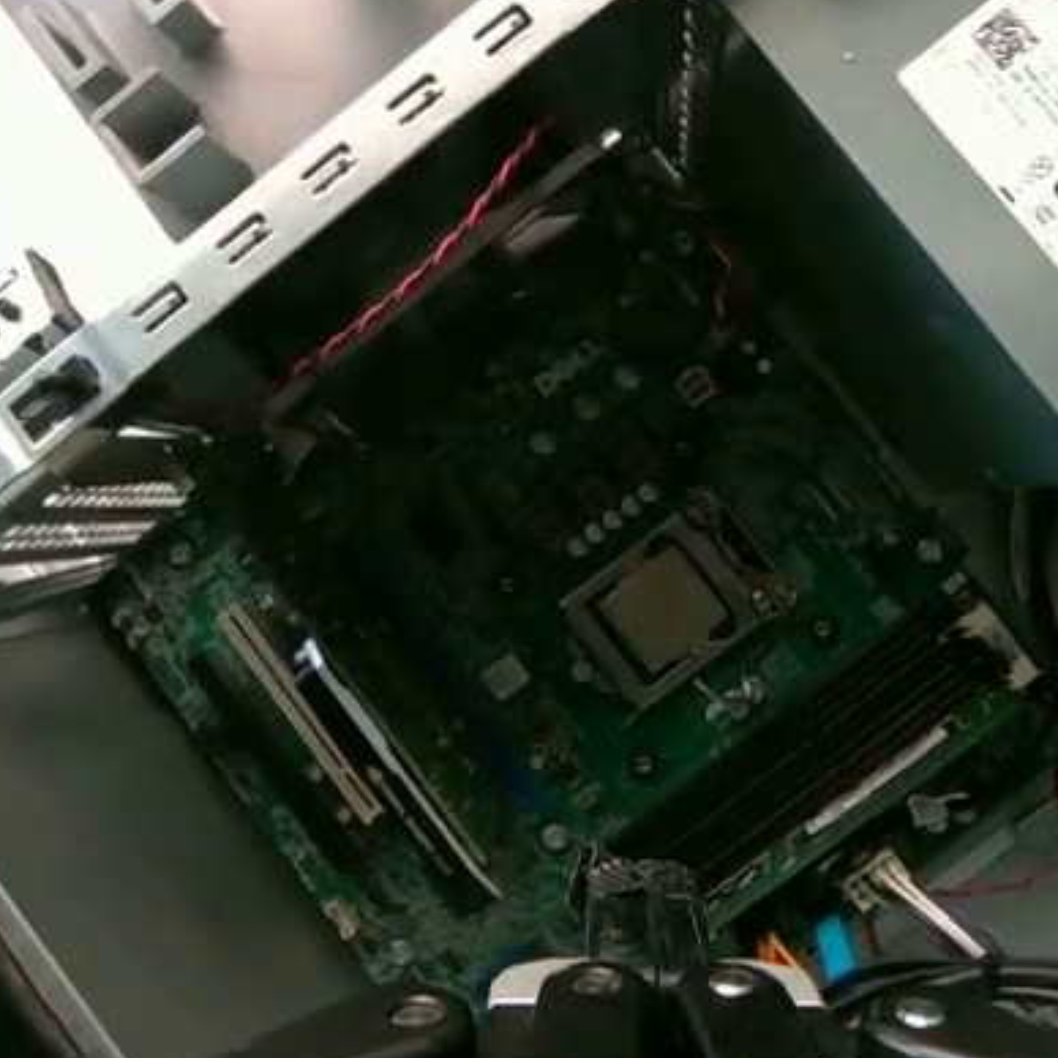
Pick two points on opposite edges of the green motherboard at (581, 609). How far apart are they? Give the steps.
Physical span ~ 24.5 cm
Endpoints: (270, 841), (845, 413)
Apparent span = sqrt((845 - 270)**2 + (841 - 413)**2) = 717 px
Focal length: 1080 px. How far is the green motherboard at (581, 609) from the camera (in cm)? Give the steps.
Depth = focal length * physical span / apparent span = 1080 * 24.5 / 717 = 36.9 cm
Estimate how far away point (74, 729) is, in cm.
32.8
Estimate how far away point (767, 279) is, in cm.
36.4
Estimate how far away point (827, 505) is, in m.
0.361
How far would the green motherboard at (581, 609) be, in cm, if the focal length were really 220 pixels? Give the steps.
Depth = focal length * physical span / apparent span = 220 * 24.5 / 717 = 7.5 cm
